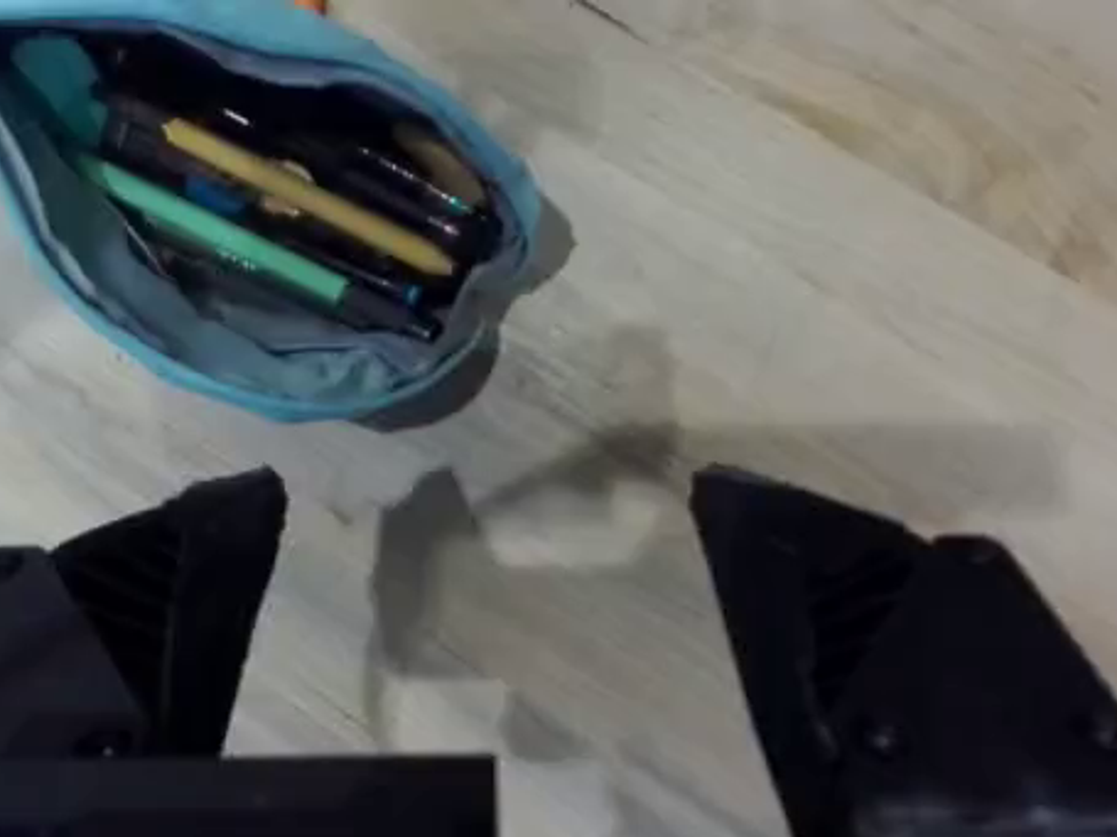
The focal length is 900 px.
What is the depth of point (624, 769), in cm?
32.8
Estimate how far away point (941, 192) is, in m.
0.314
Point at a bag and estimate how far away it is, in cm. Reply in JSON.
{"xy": [263, 369], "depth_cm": 27.5}
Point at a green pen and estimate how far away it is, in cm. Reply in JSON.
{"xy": [217, 239], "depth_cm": 31.2}
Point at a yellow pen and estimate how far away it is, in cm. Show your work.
Location: (300, 200)
Endpoints: (164, 130), (440, 274)
Span in the image = sqrt((440 - 164)**2 + (274 - 130)**2) = 311 px
Actual span ~ 11.2 cm
Depth = focal length * actual span / span in the image = 900 * 11.2 / 311 = 32.4 cm
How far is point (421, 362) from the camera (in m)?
0.285
